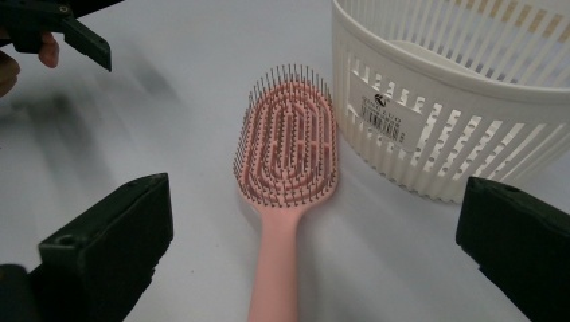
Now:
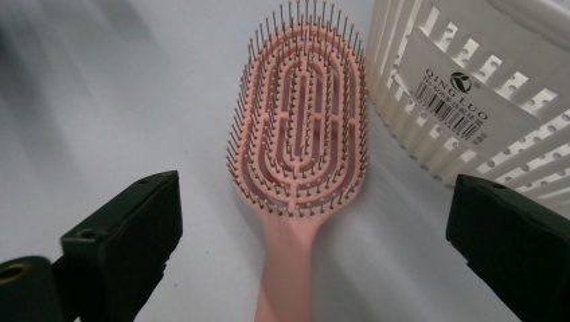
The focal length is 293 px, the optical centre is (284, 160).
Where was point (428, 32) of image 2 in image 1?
[357, 73]
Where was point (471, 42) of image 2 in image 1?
[378, 75]
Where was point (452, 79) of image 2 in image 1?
[375, 99]
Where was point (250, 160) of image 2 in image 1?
[251, 174]
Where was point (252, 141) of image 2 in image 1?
[252, 161]
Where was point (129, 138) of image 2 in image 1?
[159, 167]
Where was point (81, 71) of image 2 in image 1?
[124, 123]
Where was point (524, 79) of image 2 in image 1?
[407, 92]
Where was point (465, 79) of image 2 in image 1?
[381, 98]
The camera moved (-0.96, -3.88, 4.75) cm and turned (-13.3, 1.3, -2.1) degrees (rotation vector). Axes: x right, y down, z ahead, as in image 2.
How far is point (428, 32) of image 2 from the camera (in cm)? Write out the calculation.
Match in image 1: (357, 73)
Lens distortion: small
Corrected for the turn = (357, 73) rotated by (13.3, -1.3, 2.1) degrees = (362, -4)
Disparity in x = 362 − 428 = -66 px
Pixels from centre = 362 − 284 = 78 px
Depth = (focal length × move right − pixels from centre × move ahead) / disparity = (293 × (-0.96) − 78 × 4.75) / (-66) = (-281.28 − 370.5) / (-66) = -651.78 / (-66) = 9.9 cm
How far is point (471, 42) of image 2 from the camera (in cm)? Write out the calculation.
Match in image 1: (378, 75)
Lens distortion: small
Corrected for the turn = (378, 75) rotated by (13.3, -1.3, 2.1) degrees = (384, -1)
Disparity in x = 384 − 471 = -87 px
Pixels from centre = 384 − 284 = 100 px
Depth = (focal length × move right − pixels from centre × move ahead) / disparity = (293 × (-0.96) − 100 × 4.75) / (-87) = (-281.28 − 475) / (-87) = -756.28 / (-87) = 8.7 cm
